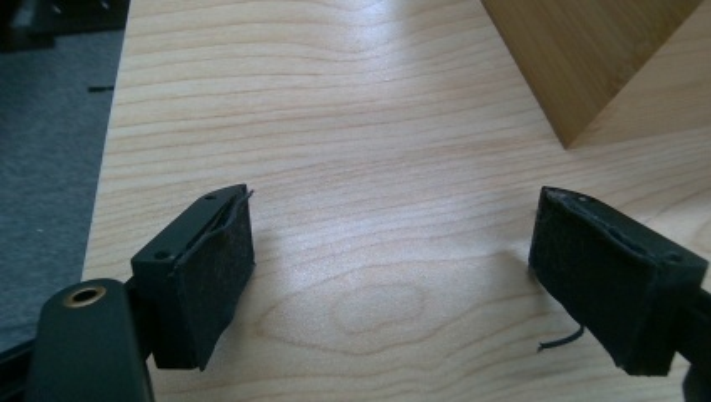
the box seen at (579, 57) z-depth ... 4.2 inches
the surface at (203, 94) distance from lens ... 5.1 inches
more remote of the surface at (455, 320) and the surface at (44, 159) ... The surface at (44, 159)
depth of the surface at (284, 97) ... 5.0 inches
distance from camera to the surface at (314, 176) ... 4.5 inches
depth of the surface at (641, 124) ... 4.5 inches
